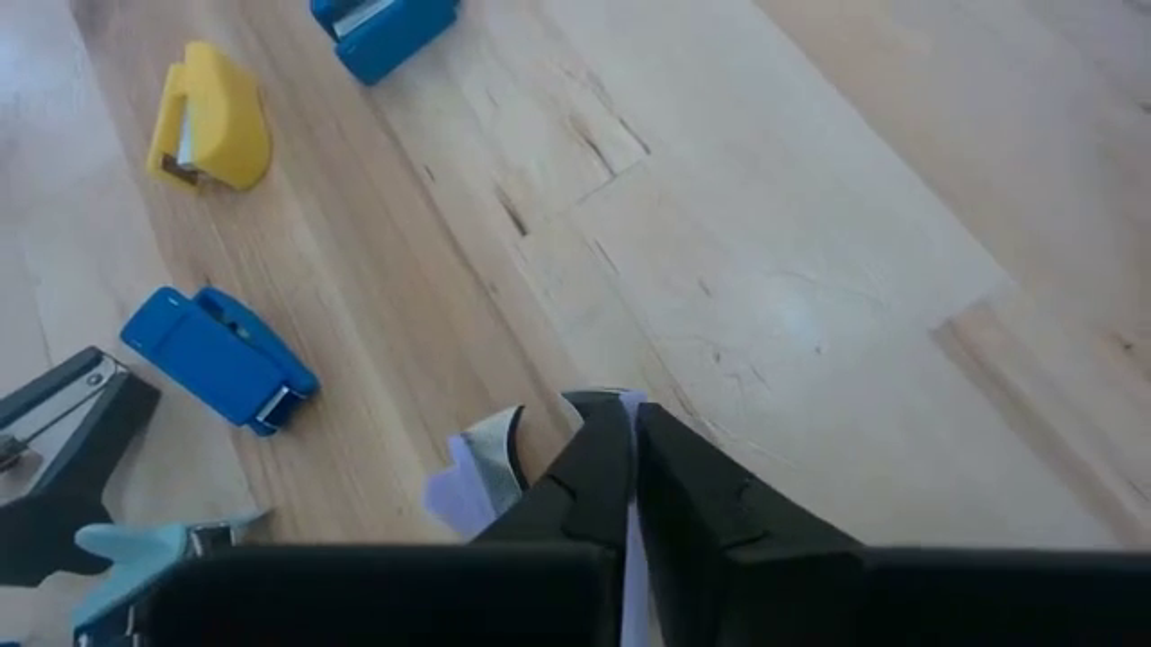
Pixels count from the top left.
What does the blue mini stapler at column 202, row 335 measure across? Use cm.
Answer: 2.4 cm
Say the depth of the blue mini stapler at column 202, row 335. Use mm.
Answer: 134 mm
